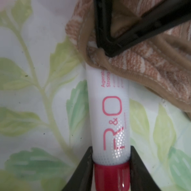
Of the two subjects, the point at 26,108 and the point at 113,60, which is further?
the point at 26,108

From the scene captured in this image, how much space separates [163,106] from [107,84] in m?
0.07

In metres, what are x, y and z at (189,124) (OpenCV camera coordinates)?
(0.102, 0.029, 0.101)

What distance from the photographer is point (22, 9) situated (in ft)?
0.36

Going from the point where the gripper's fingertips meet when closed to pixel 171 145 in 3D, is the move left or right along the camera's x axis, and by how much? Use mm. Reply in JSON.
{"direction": "right", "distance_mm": 62}

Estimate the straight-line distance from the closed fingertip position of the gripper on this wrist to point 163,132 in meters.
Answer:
0.06

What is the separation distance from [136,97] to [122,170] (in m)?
0.06

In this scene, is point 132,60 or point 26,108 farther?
point 26,108

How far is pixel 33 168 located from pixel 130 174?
78mm

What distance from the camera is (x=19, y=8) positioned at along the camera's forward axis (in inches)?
4.34

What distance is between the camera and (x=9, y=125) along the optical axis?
10.1 centimetres

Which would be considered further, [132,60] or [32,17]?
[32,17]

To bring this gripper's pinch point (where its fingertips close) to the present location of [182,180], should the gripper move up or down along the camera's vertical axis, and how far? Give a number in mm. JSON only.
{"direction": "down", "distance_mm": 33}

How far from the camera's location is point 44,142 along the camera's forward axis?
3.88 inches

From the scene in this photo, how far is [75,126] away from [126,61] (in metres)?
0.07

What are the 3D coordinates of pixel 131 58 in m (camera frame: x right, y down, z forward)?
(0.026, -0.025, 0.073)

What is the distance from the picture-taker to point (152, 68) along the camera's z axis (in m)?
0.07

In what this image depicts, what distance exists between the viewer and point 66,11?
0.356ft

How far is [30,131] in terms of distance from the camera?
10.0 cm

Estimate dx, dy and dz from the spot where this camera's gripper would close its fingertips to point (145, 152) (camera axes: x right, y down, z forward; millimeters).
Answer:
(33, 4, 4)

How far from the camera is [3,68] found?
105mm

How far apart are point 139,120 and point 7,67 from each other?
0.13 metres

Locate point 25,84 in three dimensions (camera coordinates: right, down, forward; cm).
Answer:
(-5.9, -0.9, 10.4)

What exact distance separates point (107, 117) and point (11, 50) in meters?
0.10

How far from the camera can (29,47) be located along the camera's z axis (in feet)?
0.35
